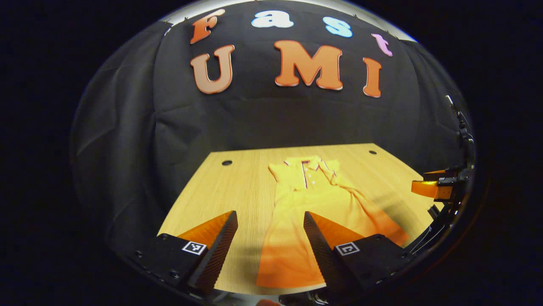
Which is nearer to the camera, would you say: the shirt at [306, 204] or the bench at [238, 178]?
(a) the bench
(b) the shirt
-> (b)
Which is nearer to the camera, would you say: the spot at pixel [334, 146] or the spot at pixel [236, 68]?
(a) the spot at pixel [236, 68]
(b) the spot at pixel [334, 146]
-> (a)
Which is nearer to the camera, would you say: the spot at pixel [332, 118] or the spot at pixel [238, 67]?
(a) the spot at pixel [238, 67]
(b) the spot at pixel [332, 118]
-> (a)
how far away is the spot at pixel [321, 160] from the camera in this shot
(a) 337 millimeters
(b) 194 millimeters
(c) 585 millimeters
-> (c)
